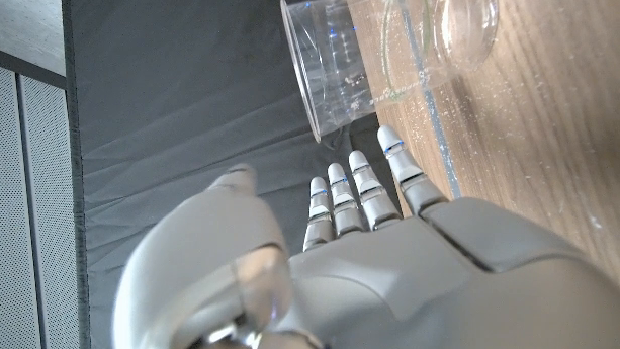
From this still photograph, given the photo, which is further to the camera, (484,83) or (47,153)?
(47,153)

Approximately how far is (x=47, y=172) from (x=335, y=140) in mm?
1526

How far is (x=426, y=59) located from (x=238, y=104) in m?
0.51

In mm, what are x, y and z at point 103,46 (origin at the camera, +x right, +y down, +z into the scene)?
(-635, -363, 698)

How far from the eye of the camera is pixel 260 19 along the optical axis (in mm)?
606

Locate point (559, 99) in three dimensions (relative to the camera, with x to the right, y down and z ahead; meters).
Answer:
(0.124, -0.034, 0.112)

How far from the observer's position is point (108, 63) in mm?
683

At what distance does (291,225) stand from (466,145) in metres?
0.40

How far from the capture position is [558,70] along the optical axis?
0.11 m

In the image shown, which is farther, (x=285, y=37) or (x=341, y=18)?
(x=285, y=37)

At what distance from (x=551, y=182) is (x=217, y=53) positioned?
0.69 m

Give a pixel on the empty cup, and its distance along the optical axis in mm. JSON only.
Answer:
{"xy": [340, 66], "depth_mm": 142}

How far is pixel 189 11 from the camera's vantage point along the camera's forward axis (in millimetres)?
653

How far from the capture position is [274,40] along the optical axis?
1.934 ft

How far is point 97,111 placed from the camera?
66.6 cm

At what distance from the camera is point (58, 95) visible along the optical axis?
1.28m

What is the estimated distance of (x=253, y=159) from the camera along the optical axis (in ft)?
1.83

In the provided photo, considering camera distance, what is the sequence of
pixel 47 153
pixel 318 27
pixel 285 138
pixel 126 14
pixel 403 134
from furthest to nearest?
pixel 47 153
pixel 126 14
pixel 285 138
pixel 403 134
pixel 318 27
